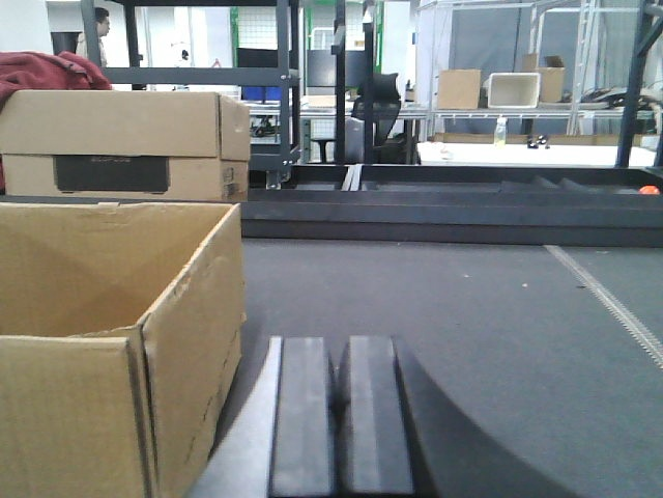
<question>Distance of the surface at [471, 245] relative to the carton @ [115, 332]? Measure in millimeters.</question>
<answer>~838 mm.</answer>
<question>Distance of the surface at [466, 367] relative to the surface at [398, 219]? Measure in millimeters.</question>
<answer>~475 mm.</answer>
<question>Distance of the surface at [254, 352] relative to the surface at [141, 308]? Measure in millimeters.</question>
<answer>~151 mm.</answer>
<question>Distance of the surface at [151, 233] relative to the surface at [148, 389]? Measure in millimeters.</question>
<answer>~318 mm.</answer>
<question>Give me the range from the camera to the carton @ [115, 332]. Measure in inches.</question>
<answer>~11.7 in.</answer>
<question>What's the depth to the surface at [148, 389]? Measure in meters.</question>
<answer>~0.321 m.</answer>
